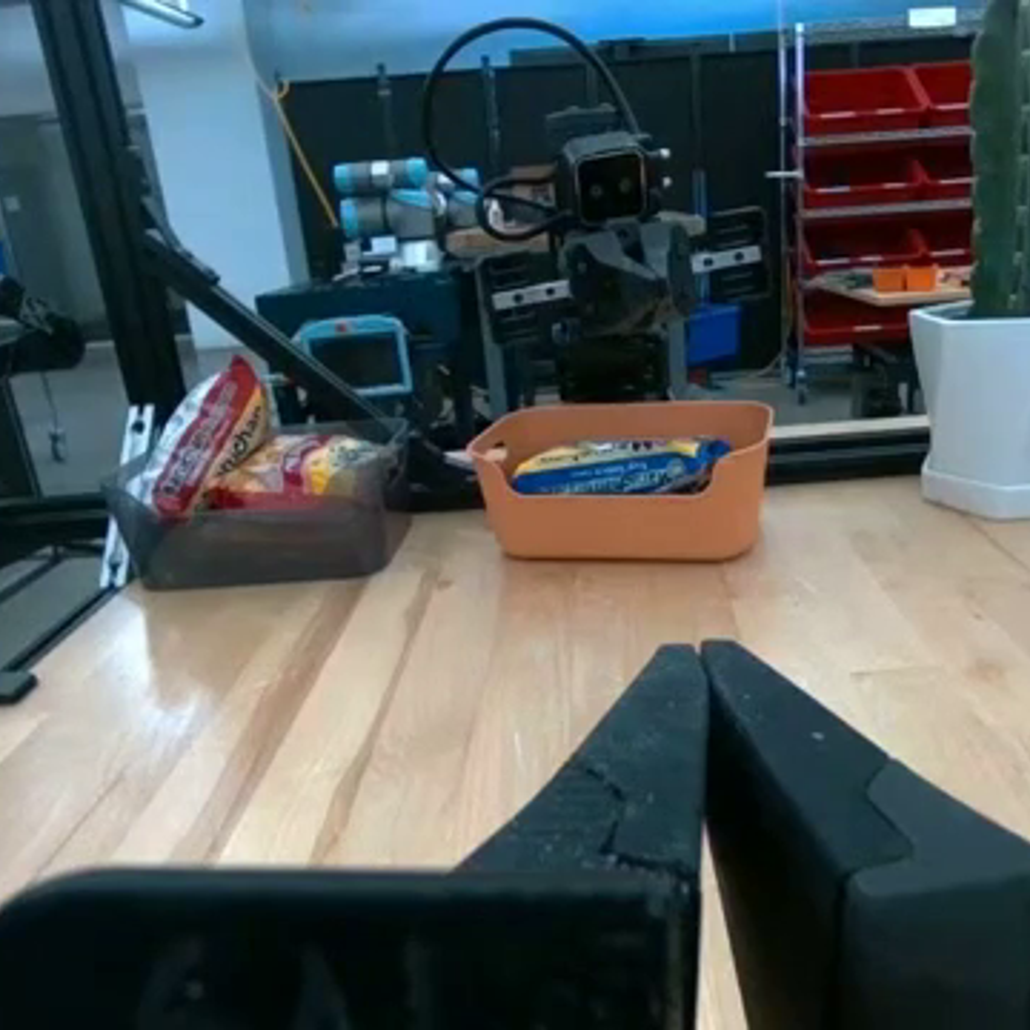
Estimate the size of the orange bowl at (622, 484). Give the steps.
Physical size ≈ 18.5 cm
Edges: (479, 480), (762, 480)
Size in the image = 762 - 479 = 283 px
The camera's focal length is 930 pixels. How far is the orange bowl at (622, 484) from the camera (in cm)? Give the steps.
Depth = focal length × physical size / size in the image = 930 × 18.5 / 283 = 60.8 cm
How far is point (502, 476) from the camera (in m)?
0.609
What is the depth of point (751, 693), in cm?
8.8
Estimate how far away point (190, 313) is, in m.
0.730
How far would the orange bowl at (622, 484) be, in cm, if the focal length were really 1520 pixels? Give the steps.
Depth = focal length × physical size / size in the image = 1520 × 18.5 / 283 = 99.4 cm
